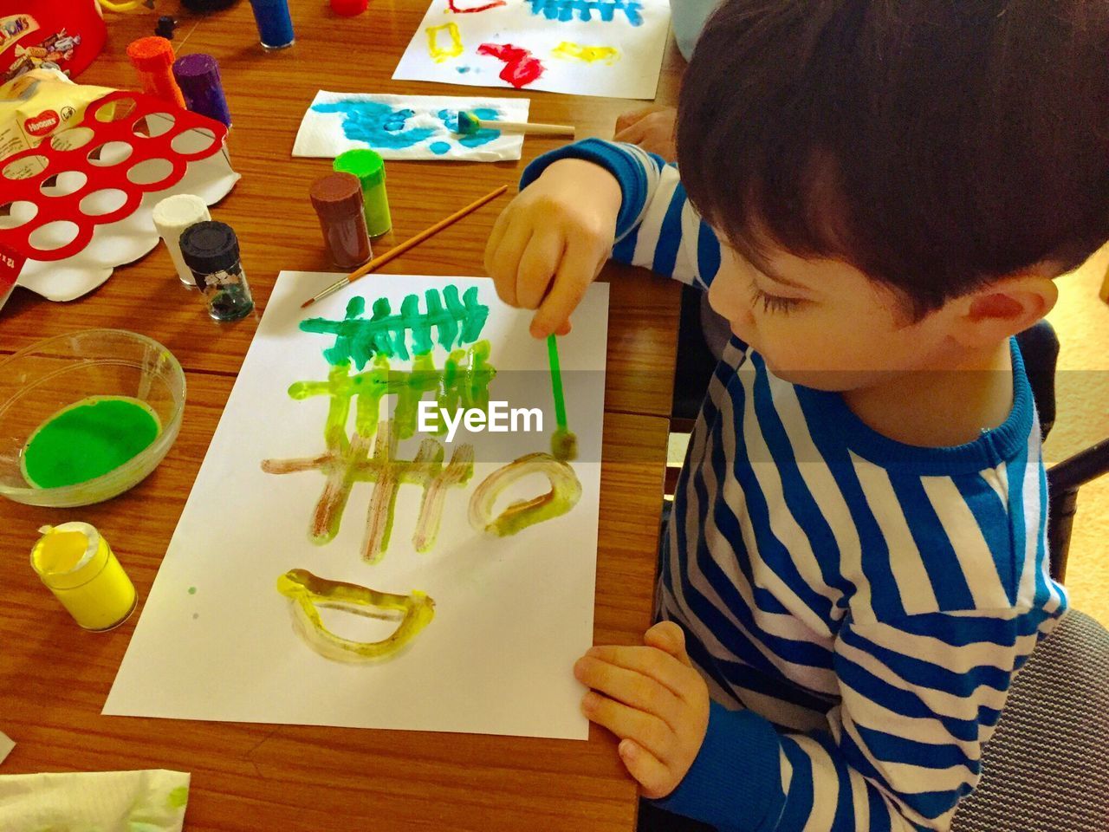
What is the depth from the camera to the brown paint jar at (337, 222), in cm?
75.6
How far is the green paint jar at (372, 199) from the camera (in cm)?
79.7
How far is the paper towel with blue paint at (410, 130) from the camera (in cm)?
92.4
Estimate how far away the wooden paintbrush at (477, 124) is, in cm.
91.8
